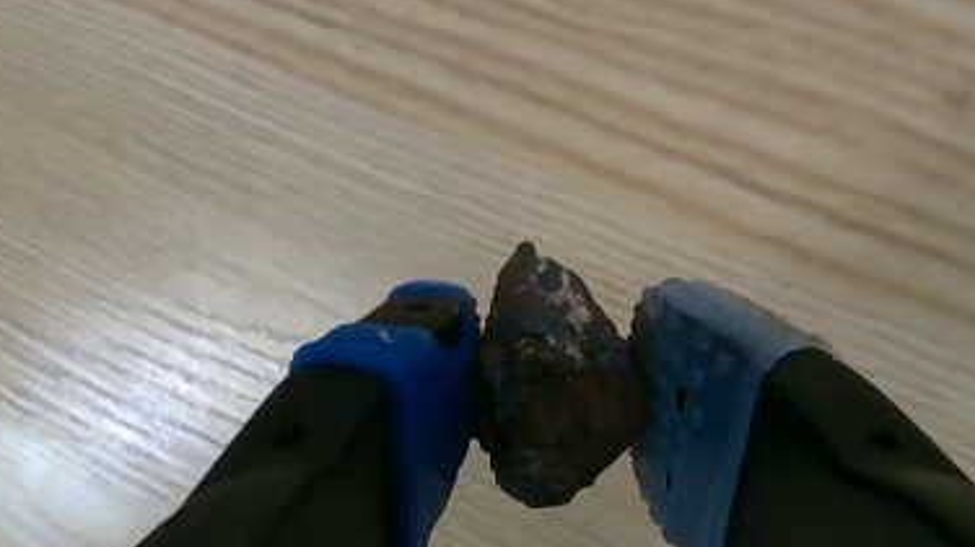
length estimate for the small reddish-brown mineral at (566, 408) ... 31 mm
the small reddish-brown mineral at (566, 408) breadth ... 21 mm
